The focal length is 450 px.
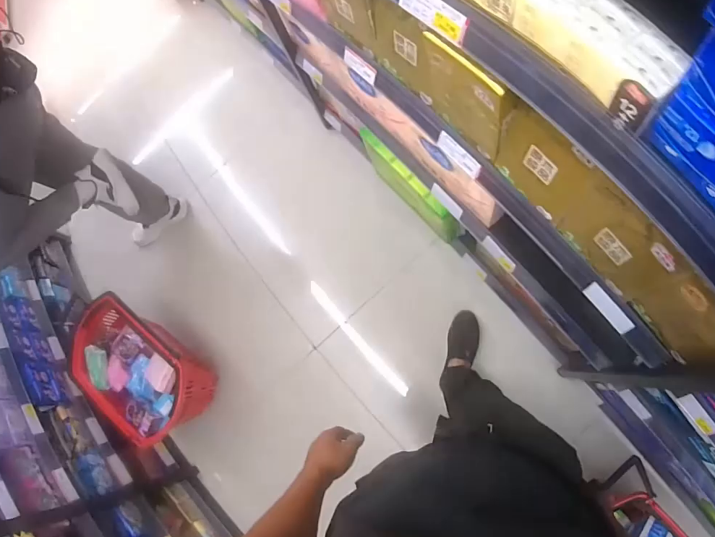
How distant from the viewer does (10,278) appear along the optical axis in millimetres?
1235

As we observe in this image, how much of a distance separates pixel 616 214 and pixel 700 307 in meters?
0.15

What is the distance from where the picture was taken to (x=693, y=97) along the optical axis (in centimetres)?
25.7

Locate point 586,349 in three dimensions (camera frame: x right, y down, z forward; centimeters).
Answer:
(53.1, 19.4, 93.6)

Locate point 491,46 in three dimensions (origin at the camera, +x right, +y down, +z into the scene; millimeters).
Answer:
(130, -224, 394)

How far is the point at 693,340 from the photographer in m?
0.46

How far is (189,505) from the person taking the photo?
1345 mm

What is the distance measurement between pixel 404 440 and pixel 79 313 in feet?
4.13

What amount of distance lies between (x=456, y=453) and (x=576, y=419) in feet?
3.60

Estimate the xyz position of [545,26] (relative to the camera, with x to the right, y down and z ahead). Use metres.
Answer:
(0.154, -0.208, 0.316)

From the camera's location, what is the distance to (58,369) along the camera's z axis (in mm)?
1220

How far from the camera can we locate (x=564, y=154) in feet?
1.62

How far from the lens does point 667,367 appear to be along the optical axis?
565 millimetres

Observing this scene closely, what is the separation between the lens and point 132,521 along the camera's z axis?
3.390 ft

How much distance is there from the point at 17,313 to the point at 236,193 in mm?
2104

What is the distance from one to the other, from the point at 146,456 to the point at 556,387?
142.8cm

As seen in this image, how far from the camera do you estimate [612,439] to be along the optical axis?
1.23 m

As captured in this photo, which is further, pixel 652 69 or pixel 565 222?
pixel 565 222

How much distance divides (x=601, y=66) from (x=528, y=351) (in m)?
1.14
